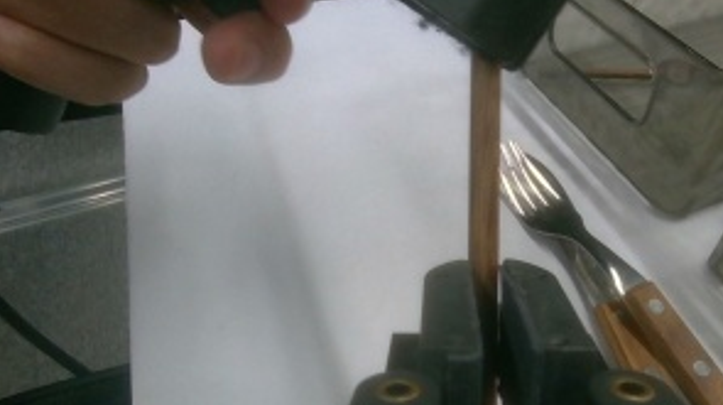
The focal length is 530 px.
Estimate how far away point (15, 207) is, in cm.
114.9
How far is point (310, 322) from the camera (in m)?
0.219
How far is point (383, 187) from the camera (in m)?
0.269
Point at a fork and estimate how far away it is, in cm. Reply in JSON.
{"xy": [658, 347], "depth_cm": 19.5}
